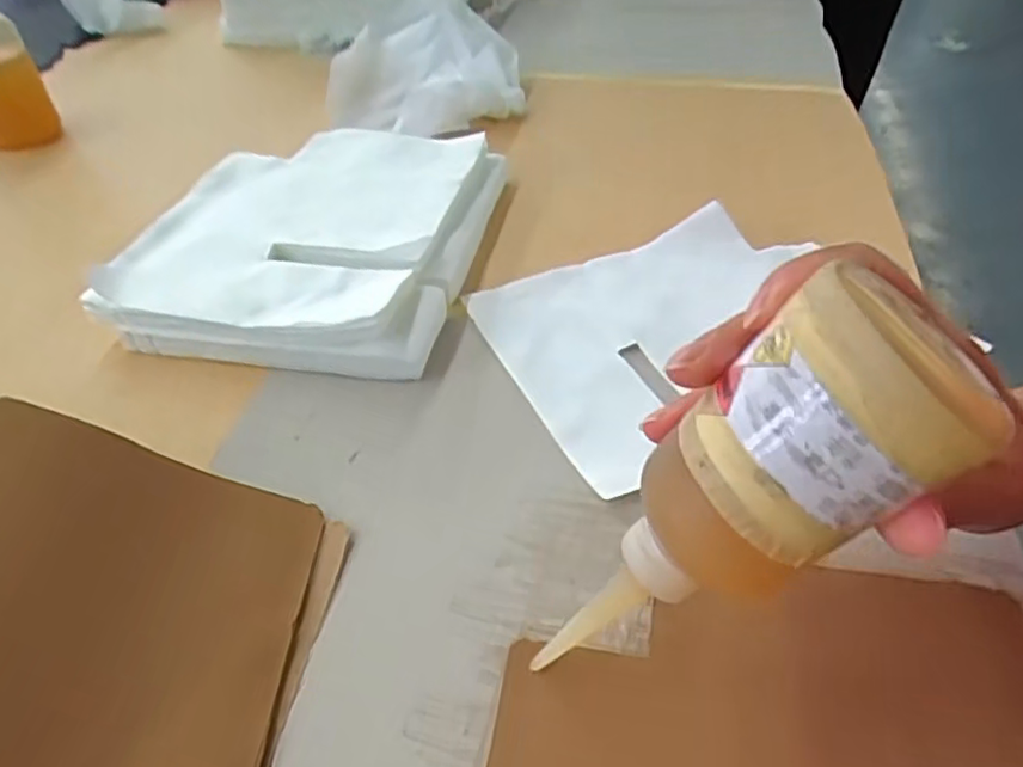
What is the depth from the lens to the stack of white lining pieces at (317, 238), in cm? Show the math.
Edges: (91, 273), (446, 311)
True size across the line of sight ≈ 23.3 cm
Size in the image = √((446 - 91)² + (311 - 273)²) = 357 px
Focal length ≈ 770 px
Depth = focal length × true size / size in the image = 770 × 23.3 / 357 = 50.3 cm
